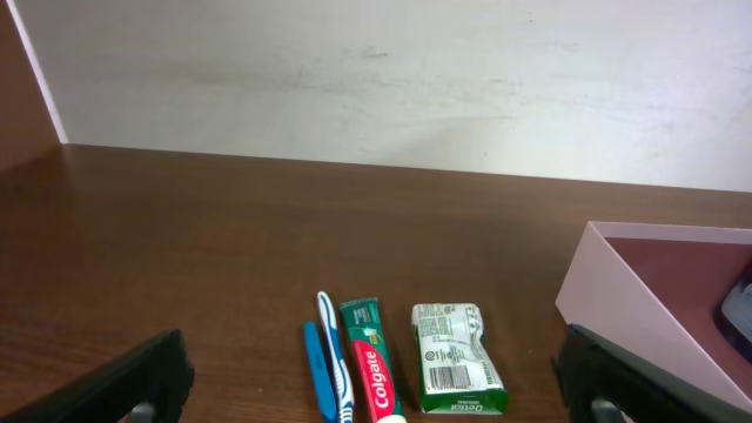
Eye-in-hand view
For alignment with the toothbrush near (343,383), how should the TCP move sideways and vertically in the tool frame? Shift 2.3 cm to the left and 15.0 cm down.
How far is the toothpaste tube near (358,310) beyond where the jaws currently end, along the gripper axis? 18.7 cm ahead.
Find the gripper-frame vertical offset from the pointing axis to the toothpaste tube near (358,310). In the gripper's own frame, the vertical correction needed to align with the toothpaste tube near (358,310) is 14.8 cm down.
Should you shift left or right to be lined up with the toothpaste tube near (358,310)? Confirmed: left.
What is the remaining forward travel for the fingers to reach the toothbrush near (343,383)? I'd say 11.4 cm.
